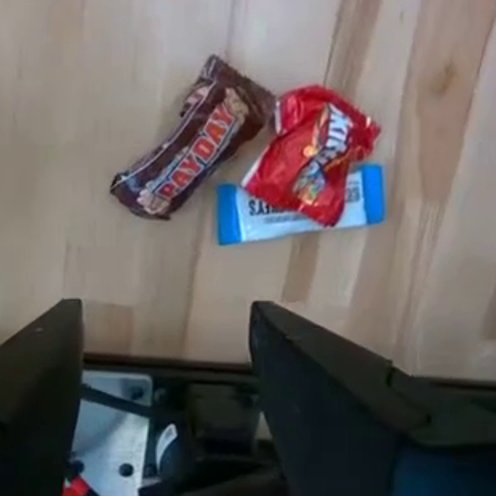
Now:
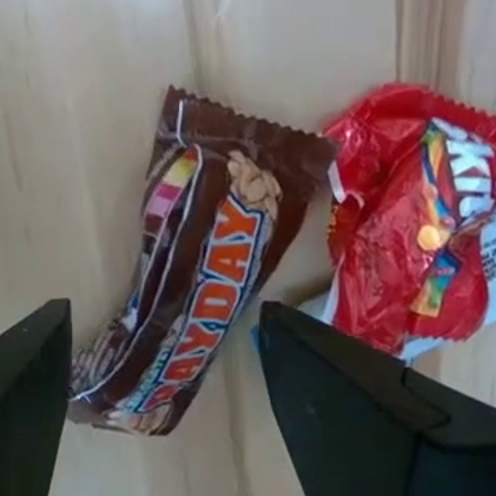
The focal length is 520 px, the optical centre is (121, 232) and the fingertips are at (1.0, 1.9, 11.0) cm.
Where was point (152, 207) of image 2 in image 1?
[189, 100]
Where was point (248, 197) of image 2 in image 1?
[232, 107]
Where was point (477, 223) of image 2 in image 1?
[339, 159]
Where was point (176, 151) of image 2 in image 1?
[206, 82]
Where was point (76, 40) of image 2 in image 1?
[177, 21]
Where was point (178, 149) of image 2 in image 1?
[207, 81]
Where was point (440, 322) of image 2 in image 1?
[312, 209]
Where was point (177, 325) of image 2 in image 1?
[184, 150]
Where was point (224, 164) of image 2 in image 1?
[224, 89]
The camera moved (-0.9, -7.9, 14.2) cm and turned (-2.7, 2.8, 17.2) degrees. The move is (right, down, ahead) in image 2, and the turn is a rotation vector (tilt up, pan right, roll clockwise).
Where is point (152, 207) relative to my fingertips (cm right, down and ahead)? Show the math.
In image 1: (189, 100)
Lens distortion: small
With the camera's turn undone = (189, 100) rotated by (2.7, -2.8, -17.2) degrees = (118, 64)
Shift in y = 64 - 207 = -143 px
Pixels from centre = 64 - 232 = -168 px
Depth = (focal length * move down - pixels from centre * move ahead) / shift = (520 * (-7.9) - (-168) * 14.2) / (-143) = (-4108 - (-2385.6)) / (-143) = -1722.4 / (-143) = 12.0 cm
Right of the camera = (x - centre x) * depth / focal length = (152 - 121) * 12.0 / 520 = 0.7 cm
Down from the camera = (y - centre y) * depth / focal length = (207 - 232) * 12.0 / 520 = -0.6 cm
Offset = (right, down, depth) - fingertips = (0.7, -0.6, 12.0) - (1.0, 1.9, 11.0) = (-0.3, -2.5, 1.0) cm
Would closing now pinch that exact spot? no
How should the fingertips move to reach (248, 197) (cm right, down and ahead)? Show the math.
In image 1: (232, 107)
Lens distortion: small
With the camera's turn undone = (232, 107) rotated by (2.7, -2.8, -17.2) degrees = (162, 58)
Shift in y = 58 - 197 = -139 px
Pixels from centre = 58 - 232 = -174 px
Depth = (focal length * move down - pixels from centre * move ahead) / shift = (520 * (-7.9) - (-174) * 14.2) / (-139) = (-4108 - (-2470.8)) / (-139) = -1637.2 / (-139) = 11.8 cm
Right of the camera = (x - centre x) * depth / focal length = (248 - 121) * 11.8 / 520 = 2.9 cm
Down from the camera = (y - centre y) * depth / focal length = (197 - 232) * 11.8 / 520 = -0.8 cm
Offset = (right, down, depth) - fingertips = (2.9, -0.8, 11.8) - (1.0, 1.9, 11.0) = (1.9, -2.7, 0.8) cm
Would closing now pinch that exact spot? no
